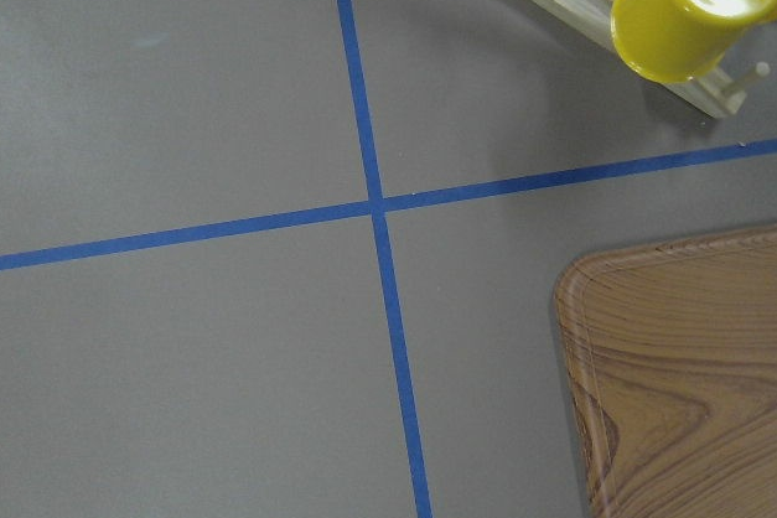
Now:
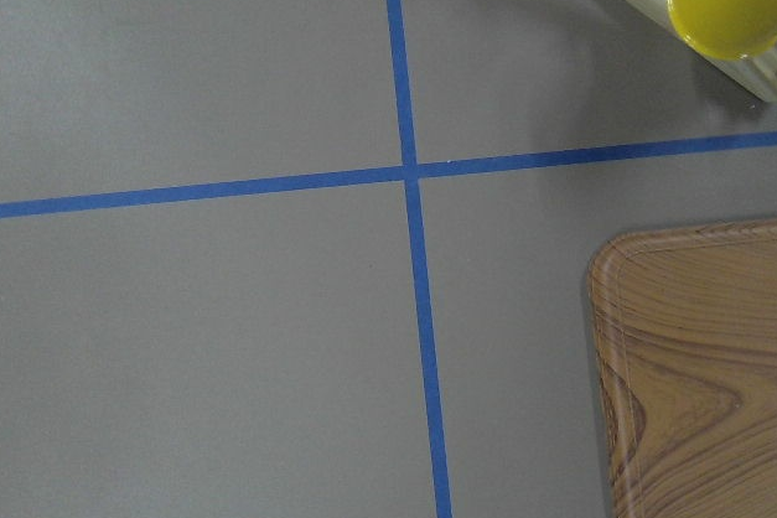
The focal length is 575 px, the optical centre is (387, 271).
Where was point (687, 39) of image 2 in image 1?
[631, 64]
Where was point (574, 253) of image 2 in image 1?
[540, 276]
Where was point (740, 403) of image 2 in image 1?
[709, 414]
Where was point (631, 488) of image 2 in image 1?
[608, 504]
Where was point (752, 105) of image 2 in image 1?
[702, 122]
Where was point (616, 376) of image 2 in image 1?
[587, 394]
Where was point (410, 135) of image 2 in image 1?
[374, 170]
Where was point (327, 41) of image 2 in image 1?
[289, 84]
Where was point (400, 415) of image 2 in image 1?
[380, 445]
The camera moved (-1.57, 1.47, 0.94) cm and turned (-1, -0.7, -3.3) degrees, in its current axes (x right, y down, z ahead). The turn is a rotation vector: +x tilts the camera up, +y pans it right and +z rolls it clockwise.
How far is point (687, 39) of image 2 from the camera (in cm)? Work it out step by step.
Same point in image 1: (631, 64)
Lens distortion: small
With the camera's turn undone = (631, 64) rotated by (1, 0.7, 3.3) degrees = (653, 66)
Shift in x = 653 − 687 = -34 px
Pixels from centre = 653 − 387 = 266 px
Depth = (focal length × move right − pixels from centre × move ahead) / shift = (575 × (-1.57) − 266 × 0.94) / (-34) = (-902.75 − 250.04) / (-34) = -1152.79 / (-34) = 33.9 cm
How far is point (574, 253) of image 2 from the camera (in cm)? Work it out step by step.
Same point in image 1: (540, 276)
Lens distortion: small
With the camera's turn undone = (540, 276) rotated by (1, 0.7, 3.3) degrees = (547, 275)
Shift in x = 547 − 574 = -27 px
Pixels from centre = 547 − 387 = 160 px
Depth = (focal length × move right − pixels from centre × move ahead) / shift = (575 × (-1.57) − 160 × 0.94) / (-27) = (-902.75 − 150.4) / (-27) = -1053.15 / (-27) = 39.0 cm
